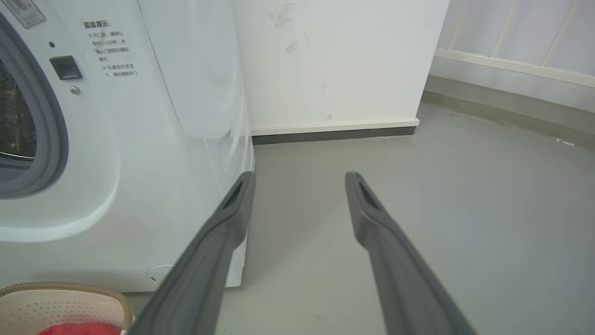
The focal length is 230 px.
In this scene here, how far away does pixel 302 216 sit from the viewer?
67.7 cm

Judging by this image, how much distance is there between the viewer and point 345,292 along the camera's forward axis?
506mm

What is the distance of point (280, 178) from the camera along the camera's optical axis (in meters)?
0.809

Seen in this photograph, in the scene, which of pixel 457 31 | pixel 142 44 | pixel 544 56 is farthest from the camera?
pixel 457 31

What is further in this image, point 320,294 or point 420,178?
point 420,178

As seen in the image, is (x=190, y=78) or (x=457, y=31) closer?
(x=190, y=78)

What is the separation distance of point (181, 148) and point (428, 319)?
0.274 m

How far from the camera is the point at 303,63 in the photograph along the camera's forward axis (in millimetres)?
802

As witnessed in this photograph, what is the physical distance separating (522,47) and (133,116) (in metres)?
1.593

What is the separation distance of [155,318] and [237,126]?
0.566 metres

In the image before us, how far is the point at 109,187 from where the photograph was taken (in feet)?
1.012

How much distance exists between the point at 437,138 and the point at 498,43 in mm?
656

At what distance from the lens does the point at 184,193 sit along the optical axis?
310mm

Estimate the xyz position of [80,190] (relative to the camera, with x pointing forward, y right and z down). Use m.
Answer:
(0.320, -0.310, 0.037)

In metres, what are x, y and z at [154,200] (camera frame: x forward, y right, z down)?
(0.313, -0.195, 0.049)

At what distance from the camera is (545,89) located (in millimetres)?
1110

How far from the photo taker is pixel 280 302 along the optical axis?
1.622 ft

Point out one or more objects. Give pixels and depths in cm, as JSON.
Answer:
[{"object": "white railing", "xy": [511, 65], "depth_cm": 111.8}, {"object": "white wall", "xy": [334, 61], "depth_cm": 80.4}]
